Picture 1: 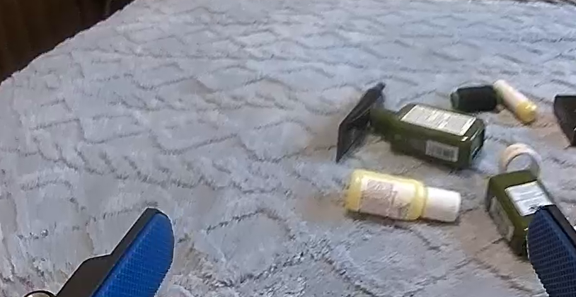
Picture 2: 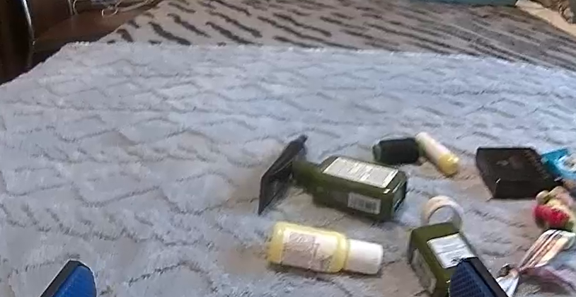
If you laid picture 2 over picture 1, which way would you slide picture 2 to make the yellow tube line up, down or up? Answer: up
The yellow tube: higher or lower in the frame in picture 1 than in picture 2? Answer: higher
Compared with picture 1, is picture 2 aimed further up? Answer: yes
